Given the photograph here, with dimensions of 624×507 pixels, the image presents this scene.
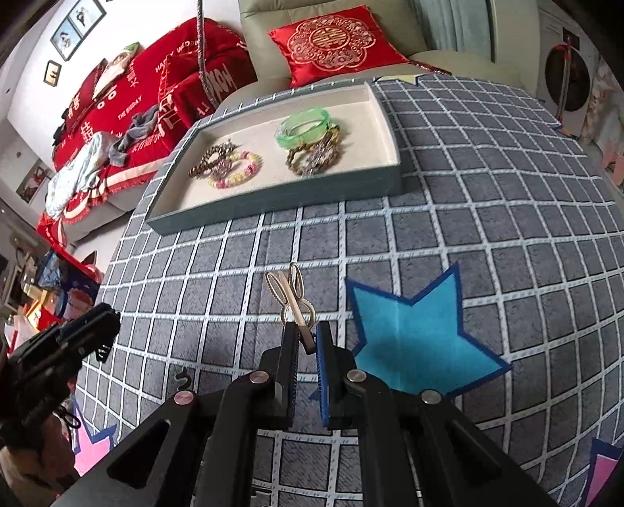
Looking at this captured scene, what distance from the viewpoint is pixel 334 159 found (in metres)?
0.246

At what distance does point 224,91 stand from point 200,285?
1091mm

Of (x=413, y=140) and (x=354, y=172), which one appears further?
(x=413, y=140)

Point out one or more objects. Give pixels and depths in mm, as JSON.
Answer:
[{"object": "gold rabbit-shaped hair clip", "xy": [289, 289], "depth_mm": 138}]

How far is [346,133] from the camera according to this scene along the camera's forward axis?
0.883 ft

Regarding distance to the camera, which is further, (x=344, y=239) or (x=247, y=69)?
(x=247, y=69)

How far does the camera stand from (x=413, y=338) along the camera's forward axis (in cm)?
14.2

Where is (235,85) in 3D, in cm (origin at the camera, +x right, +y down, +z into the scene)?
(-37.9, -86.9, 99.7)

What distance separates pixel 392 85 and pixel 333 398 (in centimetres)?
44.1

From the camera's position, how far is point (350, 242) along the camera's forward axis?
19.2 cm

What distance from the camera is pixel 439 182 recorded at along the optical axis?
0.656 feet

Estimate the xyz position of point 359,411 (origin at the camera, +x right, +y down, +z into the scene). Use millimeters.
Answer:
(15, 48, 63)

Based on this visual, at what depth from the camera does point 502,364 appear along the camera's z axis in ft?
0.369

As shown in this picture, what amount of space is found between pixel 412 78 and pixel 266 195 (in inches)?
14.73

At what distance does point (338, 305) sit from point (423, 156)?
0.579ft

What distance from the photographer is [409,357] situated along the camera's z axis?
0.137 meters

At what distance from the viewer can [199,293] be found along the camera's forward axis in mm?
210

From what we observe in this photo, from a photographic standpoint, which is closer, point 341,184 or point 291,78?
point 341,184
